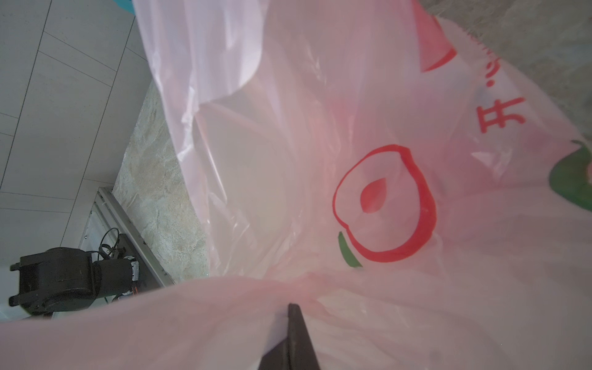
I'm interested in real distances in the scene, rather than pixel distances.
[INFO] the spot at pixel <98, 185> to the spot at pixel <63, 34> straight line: 0.341 m
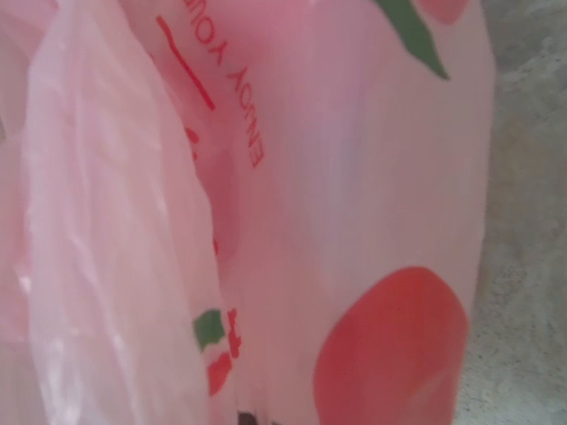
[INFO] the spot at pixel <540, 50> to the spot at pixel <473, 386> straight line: 0.118 m
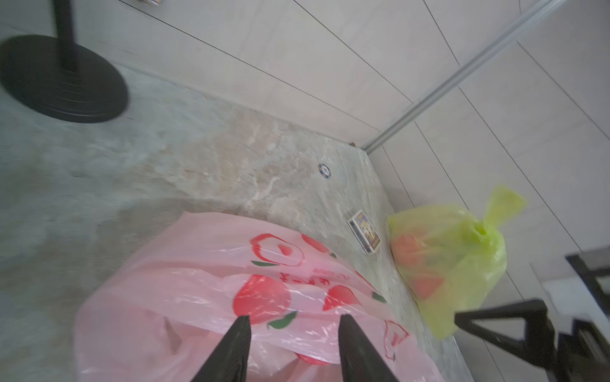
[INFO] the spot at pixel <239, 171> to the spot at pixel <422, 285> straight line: 0.466 m
